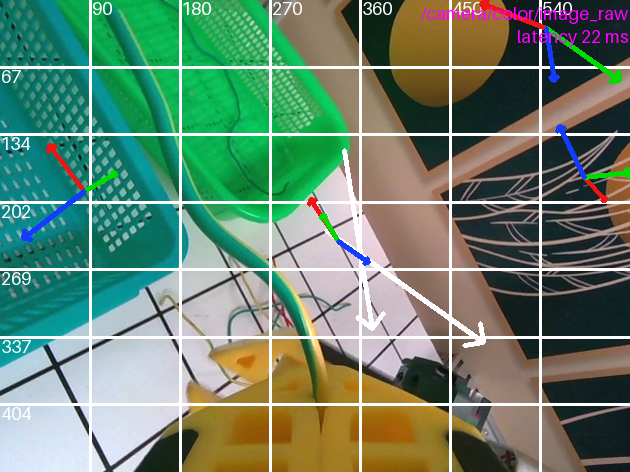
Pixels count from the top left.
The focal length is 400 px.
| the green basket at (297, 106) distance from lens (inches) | 23.1 |
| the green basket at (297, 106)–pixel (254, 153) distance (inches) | 3.8 |
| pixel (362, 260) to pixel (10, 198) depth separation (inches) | 11.3 |
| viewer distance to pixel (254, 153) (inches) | 22.3 |
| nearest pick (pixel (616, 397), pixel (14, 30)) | pixel (14, 30) |
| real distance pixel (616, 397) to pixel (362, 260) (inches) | 16.7 |
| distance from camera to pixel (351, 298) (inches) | 23.6 |
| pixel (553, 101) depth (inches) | 20.7 |
